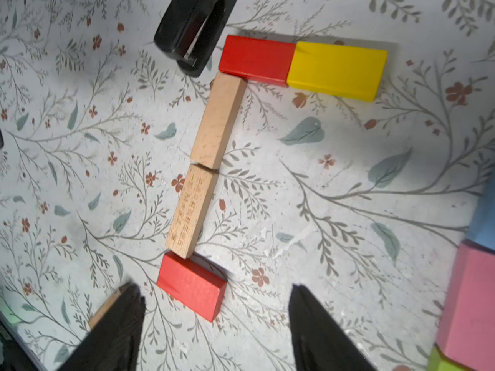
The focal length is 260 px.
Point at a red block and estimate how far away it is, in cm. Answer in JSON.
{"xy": [197, 288], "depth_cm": 21.9}
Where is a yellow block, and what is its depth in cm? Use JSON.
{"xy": [330, 68], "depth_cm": 18.5}
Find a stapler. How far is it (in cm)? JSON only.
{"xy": [202, 5], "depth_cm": 20.6}
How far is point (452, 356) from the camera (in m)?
0.147
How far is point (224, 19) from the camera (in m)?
0.233
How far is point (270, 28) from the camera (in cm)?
22.1
